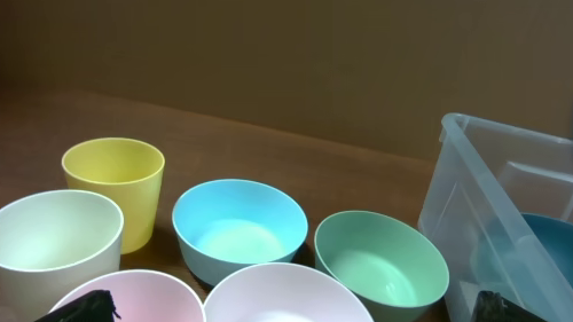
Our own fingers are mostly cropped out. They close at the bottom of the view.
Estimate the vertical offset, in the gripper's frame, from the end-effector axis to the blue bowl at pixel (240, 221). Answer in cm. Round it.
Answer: 14 cm down
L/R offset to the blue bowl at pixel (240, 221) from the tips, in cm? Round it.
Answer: 6 cm left
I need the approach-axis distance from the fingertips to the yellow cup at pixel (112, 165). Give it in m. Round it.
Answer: roughly 0.23 m
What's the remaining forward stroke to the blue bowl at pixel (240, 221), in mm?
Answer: roughly 257 mm
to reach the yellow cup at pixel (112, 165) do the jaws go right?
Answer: no
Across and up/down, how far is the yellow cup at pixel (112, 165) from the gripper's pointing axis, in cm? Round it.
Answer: 16 cm left; 7 cm down
